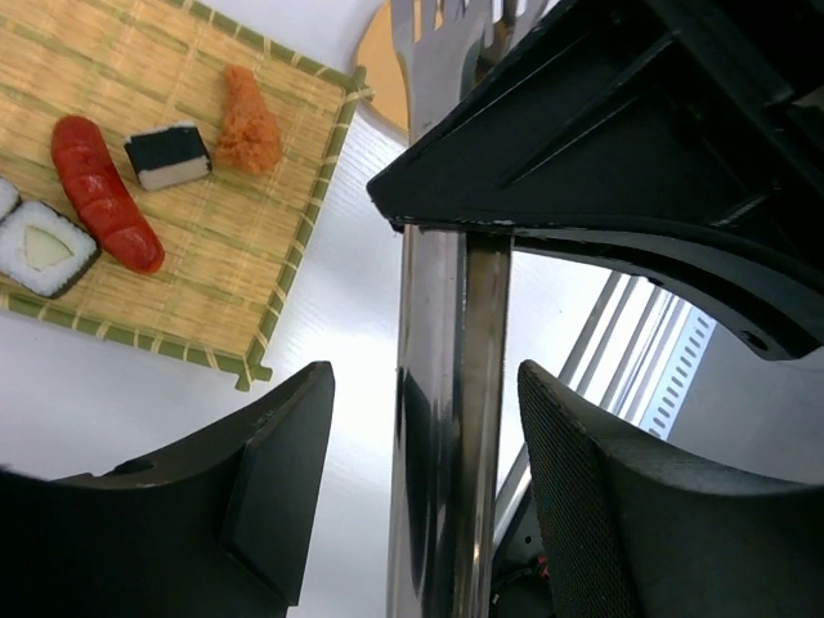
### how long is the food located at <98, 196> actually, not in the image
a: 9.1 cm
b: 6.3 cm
a: 9.1 cm

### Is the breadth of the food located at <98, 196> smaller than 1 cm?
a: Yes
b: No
b: No

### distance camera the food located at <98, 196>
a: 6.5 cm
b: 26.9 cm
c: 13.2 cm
b: 26.9 cm

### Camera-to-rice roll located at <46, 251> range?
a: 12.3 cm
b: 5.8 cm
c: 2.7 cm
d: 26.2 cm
d: 26.2 cm

